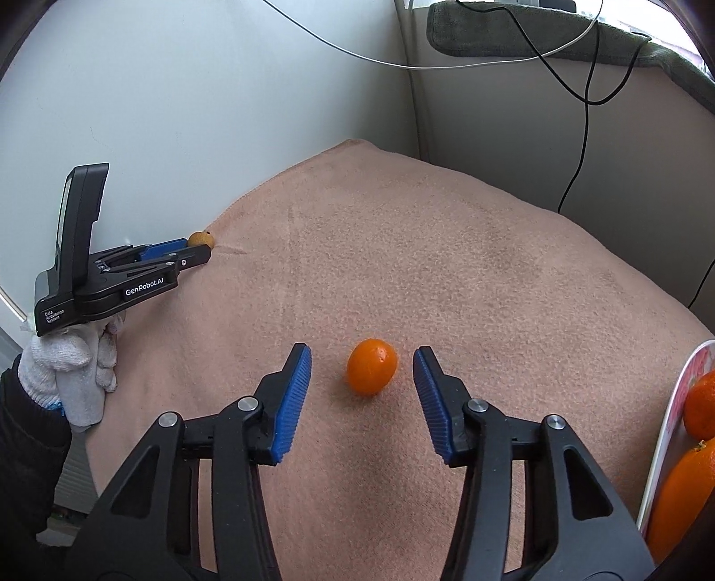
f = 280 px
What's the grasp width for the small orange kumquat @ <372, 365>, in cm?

about 2.4 cm

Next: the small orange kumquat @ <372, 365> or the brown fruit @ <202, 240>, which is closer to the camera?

the small orange kumquat

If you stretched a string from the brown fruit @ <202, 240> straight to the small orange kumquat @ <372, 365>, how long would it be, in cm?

about 21.9 cm

